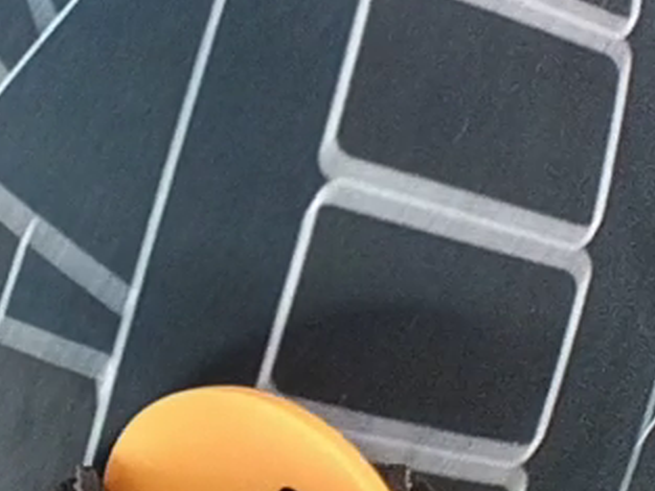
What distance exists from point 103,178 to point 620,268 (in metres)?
0.082

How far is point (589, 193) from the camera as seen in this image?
110 millimetres

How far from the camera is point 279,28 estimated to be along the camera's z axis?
0.328ft

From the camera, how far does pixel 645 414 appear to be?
0.373 ft

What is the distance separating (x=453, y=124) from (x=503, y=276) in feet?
0.080

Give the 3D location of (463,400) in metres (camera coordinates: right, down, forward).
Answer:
(0.021, 0.024, 0.107)

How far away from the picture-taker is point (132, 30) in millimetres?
96

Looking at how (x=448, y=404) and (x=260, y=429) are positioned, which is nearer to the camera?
(x=260, y=429)

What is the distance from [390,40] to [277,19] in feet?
0.056

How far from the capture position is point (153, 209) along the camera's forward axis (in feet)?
0.322

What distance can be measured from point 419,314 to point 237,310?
0.087 ft

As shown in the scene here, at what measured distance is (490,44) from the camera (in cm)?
10.6

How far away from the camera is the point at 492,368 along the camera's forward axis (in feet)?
0.354

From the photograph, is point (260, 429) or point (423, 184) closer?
point (260, 429)

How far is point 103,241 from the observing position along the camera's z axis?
0.319 feet

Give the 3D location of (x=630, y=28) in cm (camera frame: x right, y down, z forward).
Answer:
(5.2, -3.5, 11.0)

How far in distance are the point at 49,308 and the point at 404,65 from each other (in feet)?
0.205

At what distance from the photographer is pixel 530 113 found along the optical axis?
0.352 ft

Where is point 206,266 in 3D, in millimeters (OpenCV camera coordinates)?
(-17, 3, 100)

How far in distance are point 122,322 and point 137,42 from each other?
0.040 metres
